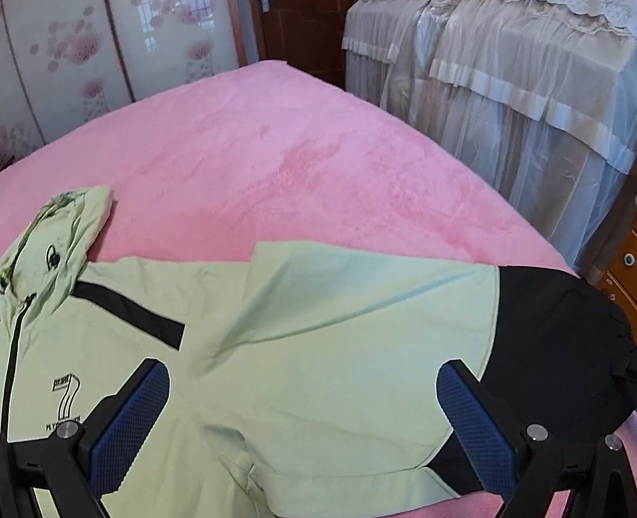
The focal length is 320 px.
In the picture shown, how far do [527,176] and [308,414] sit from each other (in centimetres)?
90.5

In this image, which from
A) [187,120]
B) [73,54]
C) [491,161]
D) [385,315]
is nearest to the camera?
[385,315]

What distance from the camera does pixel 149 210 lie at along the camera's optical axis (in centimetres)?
38.9

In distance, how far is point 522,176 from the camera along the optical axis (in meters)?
0.777

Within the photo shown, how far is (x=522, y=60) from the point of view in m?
0.598

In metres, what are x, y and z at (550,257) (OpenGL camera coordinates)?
(0.243, 0.004, -0.271)

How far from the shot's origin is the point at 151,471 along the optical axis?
0.509 feet

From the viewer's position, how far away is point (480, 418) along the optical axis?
0.073 metres

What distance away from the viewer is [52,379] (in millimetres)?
203

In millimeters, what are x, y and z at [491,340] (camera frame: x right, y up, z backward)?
(133, -60, -214)

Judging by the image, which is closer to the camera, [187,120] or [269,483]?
[269,483]

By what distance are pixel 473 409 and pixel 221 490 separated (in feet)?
0.509

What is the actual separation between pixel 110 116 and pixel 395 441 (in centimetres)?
131.8

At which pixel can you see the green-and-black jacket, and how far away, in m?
(301, 336), 0.230 m

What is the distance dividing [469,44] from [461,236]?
81.3cm

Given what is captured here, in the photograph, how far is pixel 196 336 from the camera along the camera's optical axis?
0.231 meters

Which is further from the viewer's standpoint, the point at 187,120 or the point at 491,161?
the point at 491,161

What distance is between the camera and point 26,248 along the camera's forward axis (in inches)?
12.12
